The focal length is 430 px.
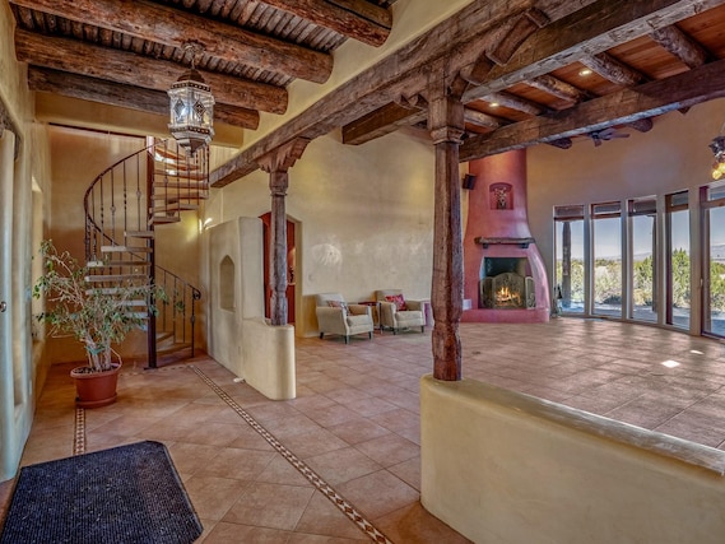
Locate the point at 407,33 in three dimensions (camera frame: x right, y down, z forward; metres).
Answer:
(0.30, -1.62, 2.90)

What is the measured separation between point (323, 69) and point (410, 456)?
3.26 meters

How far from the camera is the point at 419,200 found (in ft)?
32.0

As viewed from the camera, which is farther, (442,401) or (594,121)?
(594,121)

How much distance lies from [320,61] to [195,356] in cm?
482

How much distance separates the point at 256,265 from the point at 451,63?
3.38m

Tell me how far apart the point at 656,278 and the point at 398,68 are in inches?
344

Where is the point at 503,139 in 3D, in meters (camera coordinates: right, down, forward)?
(2.60, -2.44, 7.87)

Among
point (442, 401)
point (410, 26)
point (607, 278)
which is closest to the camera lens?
point (442, 401)

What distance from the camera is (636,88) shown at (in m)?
5.81

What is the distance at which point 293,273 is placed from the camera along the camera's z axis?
8689mm

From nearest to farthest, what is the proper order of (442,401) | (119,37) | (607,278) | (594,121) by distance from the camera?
(442,401), (119,37), (594,121), (607,278)

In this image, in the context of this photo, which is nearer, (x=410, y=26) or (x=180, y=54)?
(x=410, y=26)

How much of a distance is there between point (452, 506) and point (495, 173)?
29.9ft

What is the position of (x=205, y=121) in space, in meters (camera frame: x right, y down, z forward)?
(-1.10, -1.06, 2.98)

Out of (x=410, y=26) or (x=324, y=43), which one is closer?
(x=410, y=26)

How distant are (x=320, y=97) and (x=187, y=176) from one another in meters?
3.43

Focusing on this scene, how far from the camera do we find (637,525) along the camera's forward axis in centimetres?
155

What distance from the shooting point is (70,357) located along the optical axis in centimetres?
629

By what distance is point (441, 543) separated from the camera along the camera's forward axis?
2192 mm

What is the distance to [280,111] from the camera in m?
4.53

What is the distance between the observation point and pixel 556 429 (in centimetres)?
182

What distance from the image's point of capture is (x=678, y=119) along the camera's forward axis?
825 cm
